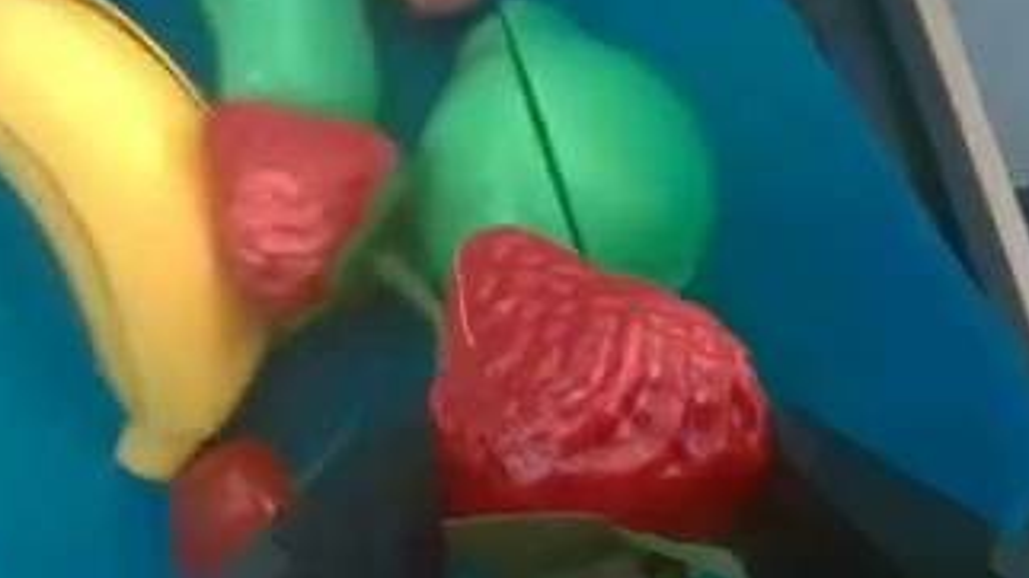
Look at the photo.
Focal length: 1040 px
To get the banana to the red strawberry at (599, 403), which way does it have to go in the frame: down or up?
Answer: Down.
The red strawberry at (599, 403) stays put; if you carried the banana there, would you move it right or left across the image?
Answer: Right.
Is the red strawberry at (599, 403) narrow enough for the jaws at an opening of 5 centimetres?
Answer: Yep.
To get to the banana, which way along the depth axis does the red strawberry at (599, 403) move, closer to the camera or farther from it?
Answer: Farther.
